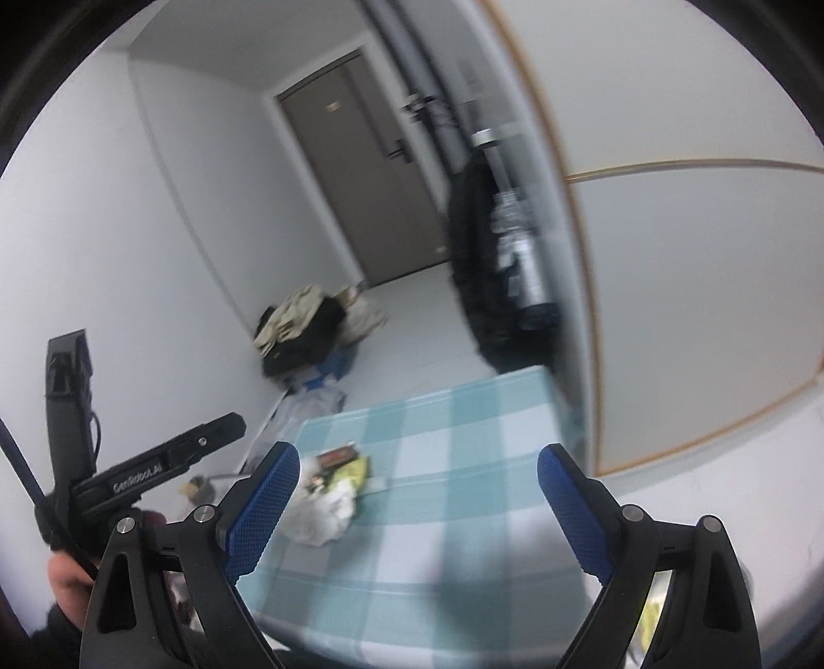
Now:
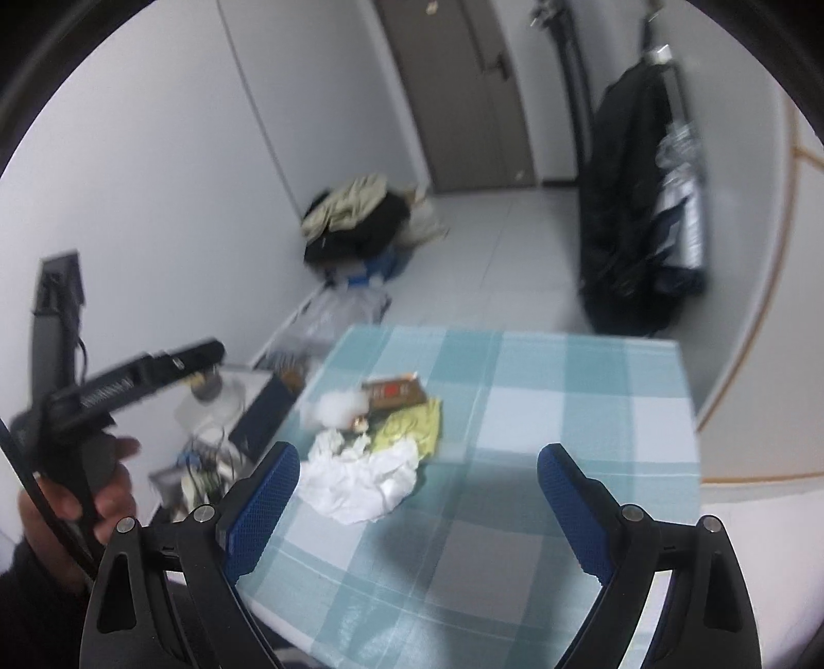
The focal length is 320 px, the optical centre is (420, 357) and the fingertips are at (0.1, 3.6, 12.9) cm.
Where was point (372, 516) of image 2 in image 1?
[332, 535]
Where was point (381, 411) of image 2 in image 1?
[330, 469]
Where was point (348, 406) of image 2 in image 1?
[307, 468]
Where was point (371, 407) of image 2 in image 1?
[322, 468]
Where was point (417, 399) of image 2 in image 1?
[352, 457]
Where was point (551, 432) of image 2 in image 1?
[444, 457]
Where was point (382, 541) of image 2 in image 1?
[340, 549]
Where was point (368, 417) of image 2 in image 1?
[322, 475]
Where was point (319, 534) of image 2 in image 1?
[297, 556]
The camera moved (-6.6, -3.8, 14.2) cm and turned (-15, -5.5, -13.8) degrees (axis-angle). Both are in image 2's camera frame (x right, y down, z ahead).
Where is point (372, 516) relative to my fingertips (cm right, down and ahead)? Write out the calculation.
Match in image 1: (332, 535)
Lens distortion: too large to triangulate
Depth ≈ 23.9 cm
Right of the camera ≈ -4.0 cm
Down from the camera ≈ 13.1 cm
Offset = (right, down, depth) - fingertips = (-4.0, 13.1, 23.9) - (0.1, 3.6, 12.9) = (-4.1, 9.5, 11.0) cm
If I closed now, would that point be between the fingertips? no
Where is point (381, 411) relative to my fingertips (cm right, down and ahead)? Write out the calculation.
Match in image 1: (330, 469)
Lens distortion: too large to triangulate
Depth ≈ 30.1 cm
Right of the camera = (x - centre x) * depth / focal length = (381 - 420) * 30.1 / 320 = -3.7 cm
Down from the camera = (y - centre y) * depth / focal length = (411 - 357) * 30.1 / 320 = 5.1 cm
Offset = (right, down, depth) - fingertips = (-3.7, 5.1, 30.1) - (0.1, 3.6, 12.9) = (-3.8, 1.5, 17.2) cm
If I closed now, would that point be between the fingertips? no
